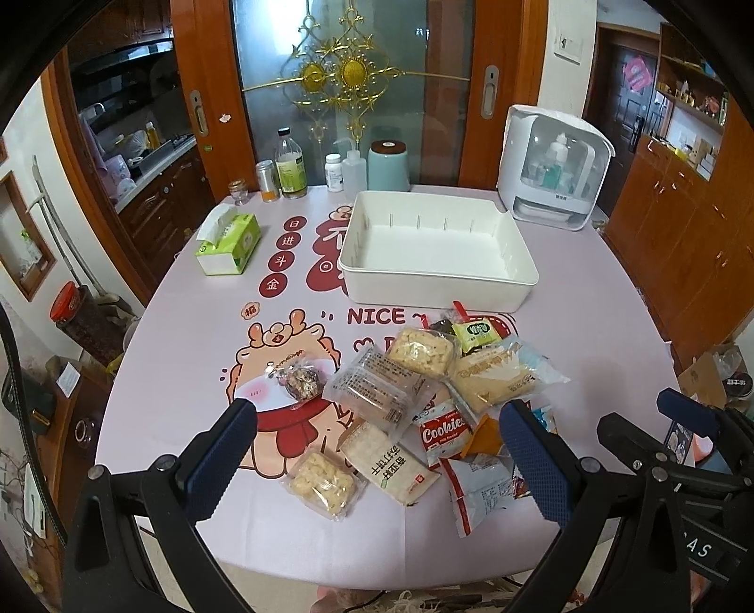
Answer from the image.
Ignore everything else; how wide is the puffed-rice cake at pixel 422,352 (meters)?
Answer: 0.09m.
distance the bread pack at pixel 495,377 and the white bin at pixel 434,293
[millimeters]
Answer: 162mm.
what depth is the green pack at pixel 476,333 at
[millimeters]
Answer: 420mm.
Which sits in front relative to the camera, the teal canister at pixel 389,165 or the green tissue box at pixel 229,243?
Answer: The green tissue box.
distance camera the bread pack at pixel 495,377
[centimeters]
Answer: 35cm.
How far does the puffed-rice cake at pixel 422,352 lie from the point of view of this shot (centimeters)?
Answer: 39cm.
